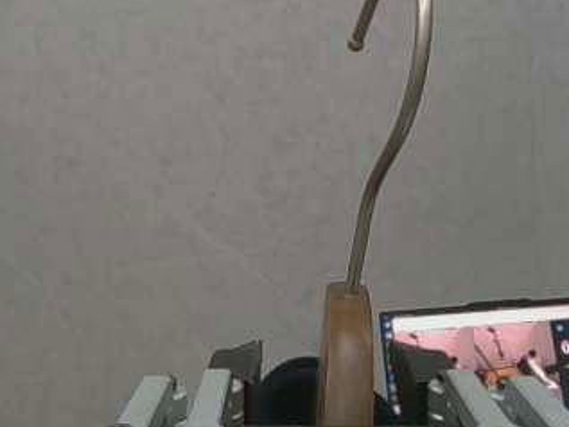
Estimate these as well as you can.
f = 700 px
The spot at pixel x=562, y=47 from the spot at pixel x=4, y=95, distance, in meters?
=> 0.93 meters
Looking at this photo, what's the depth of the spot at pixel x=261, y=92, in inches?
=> 45 inches
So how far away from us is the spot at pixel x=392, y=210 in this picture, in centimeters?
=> 117 centimeters
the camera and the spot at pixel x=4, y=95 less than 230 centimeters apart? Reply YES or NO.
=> YES
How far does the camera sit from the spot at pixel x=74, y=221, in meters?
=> 1.18 meters
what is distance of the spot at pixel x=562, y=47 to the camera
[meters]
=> 1.14 meters
